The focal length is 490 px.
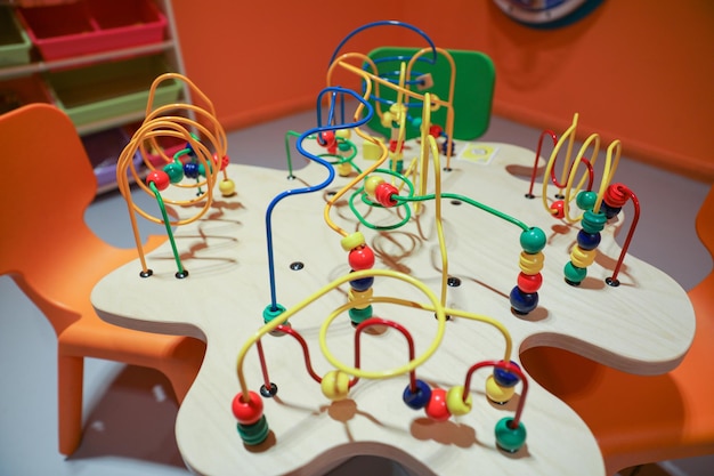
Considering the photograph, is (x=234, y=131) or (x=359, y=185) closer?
(x=359, y=185)

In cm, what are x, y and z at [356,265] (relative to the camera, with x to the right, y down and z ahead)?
(0, 4, 69)

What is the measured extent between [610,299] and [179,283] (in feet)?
2.30

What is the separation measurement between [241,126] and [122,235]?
103 cm

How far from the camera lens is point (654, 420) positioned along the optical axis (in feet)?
2.61

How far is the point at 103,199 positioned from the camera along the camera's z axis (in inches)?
81.1

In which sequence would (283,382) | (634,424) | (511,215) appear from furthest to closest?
(511,215), (634,424), (283,382)

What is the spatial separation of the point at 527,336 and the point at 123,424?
3.28 feet

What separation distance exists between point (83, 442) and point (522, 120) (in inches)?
94.1

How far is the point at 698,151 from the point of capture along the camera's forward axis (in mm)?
2076

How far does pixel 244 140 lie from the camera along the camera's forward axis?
2502 mm

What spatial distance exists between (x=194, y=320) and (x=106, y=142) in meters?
1.72

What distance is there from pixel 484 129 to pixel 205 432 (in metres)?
1.24

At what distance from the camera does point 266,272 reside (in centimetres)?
84

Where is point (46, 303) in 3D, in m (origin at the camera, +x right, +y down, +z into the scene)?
(-0.67, 0.14, 1.05)

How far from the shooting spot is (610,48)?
2.18m

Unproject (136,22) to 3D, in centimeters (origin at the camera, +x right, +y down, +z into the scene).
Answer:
(-99, -97, 218)

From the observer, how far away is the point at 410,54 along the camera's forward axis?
149 centimetres

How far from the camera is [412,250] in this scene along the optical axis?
88 centimetres

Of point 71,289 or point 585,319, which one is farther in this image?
point 71,289

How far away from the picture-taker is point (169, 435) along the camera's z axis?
1.16m

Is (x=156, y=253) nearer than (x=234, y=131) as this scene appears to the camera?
Yes

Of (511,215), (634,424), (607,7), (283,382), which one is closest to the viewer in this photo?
(283,382)
